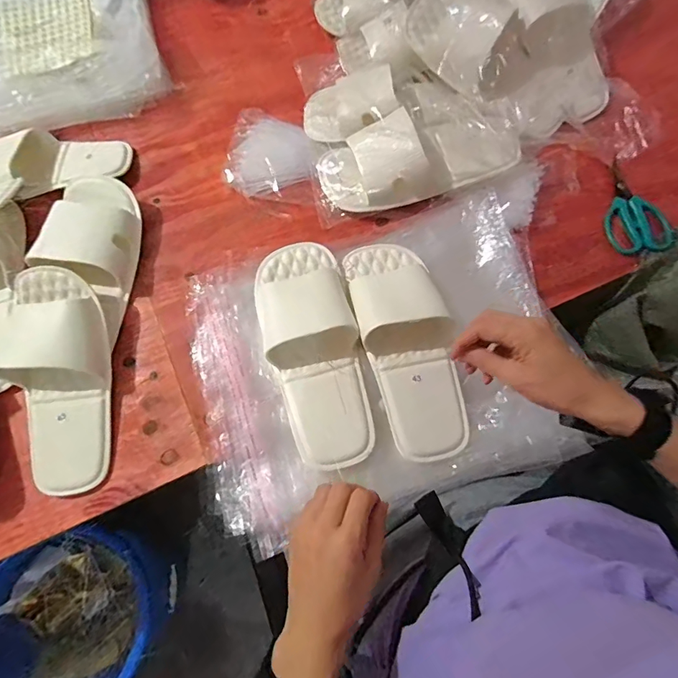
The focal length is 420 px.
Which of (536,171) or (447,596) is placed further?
(536,171)

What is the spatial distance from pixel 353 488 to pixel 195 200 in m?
0.46

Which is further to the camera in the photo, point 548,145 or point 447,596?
point 548,145

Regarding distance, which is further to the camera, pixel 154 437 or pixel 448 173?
pixel 448 173

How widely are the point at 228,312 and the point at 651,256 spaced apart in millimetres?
568

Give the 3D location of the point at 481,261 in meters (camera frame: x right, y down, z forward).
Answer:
(0.183, -0.099, 0.543)

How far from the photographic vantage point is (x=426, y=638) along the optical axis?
1.134 feet

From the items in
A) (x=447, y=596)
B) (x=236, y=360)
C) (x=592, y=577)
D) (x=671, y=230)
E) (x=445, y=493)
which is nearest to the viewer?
(x=592, y=577)

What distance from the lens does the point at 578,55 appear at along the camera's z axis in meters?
0.60

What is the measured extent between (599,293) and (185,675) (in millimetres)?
1101

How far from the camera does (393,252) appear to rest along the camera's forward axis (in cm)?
55.5

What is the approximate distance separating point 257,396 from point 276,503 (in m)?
0.12

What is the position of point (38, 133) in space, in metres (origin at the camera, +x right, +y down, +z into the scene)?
(-0.440, -0.300, 0.619)

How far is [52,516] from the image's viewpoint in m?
0.50

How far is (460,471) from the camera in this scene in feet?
1.53

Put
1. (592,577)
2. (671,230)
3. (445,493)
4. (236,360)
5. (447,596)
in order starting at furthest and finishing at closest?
(671,230), (236,360), (445,493), (447,596), (592,577)

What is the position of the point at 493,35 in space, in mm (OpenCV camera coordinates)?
(205, -401, 558)

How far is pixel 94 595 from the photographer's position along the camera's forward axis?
0.75 meters

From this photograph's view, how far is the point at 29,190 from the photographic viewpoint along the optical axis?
593 millimetres

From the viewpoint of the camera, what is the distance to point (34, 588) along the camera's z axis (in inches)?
28.37

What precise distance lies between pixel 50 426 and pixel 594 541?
1.910 ft

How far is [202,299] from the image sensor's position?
0.53 m

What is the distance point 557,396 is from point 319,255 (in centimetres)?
31.9
